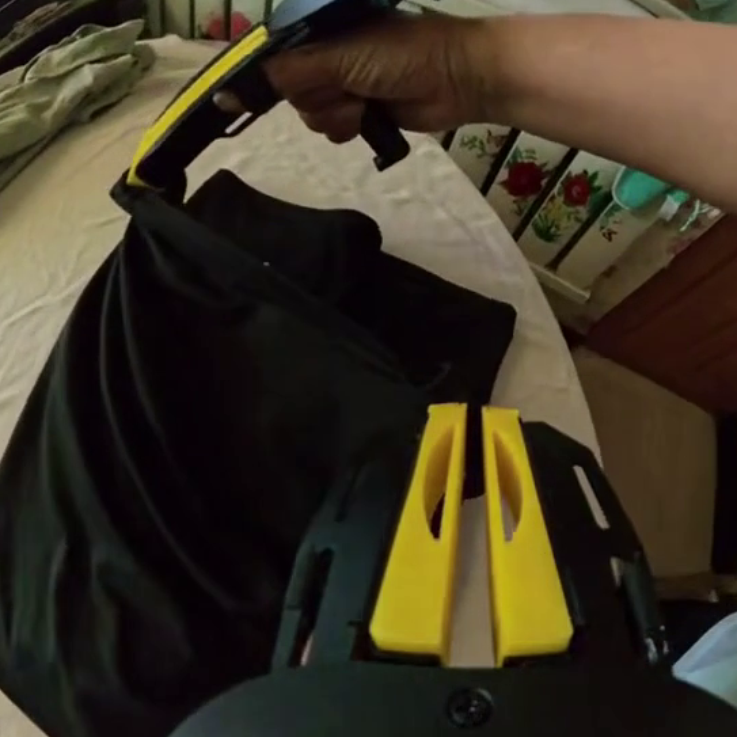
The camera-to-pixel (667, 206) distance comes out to 0.59m.
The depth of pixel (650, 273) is 0.83m.
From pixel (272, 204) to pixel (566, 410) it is 0.27m.
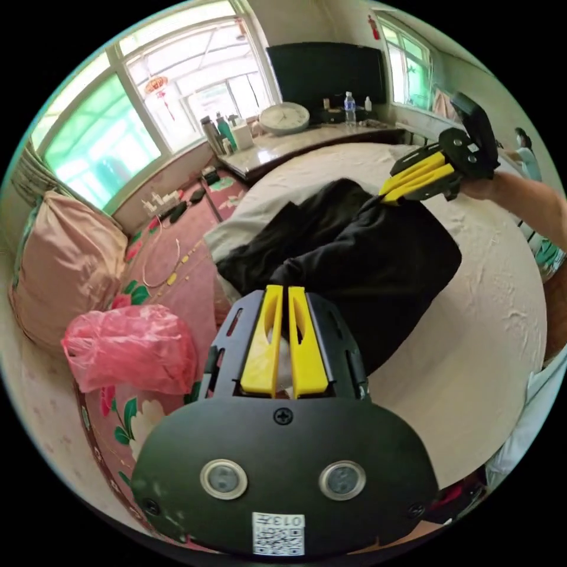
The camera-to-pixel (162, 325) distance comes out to 0.36m.
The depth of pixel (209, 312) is 0.45m.
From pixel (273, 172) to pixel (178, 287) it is 0.59m.
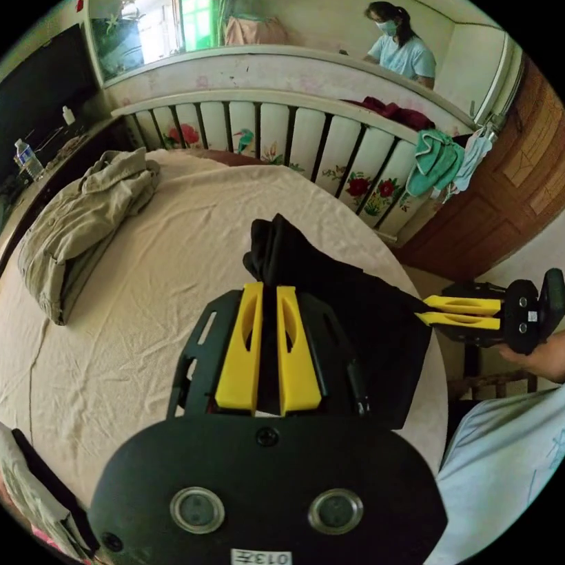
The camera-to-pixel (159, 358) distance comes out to 0.23m.
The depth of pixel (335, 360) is 0.08m.
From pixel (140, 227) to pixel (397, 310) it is 0.48m.
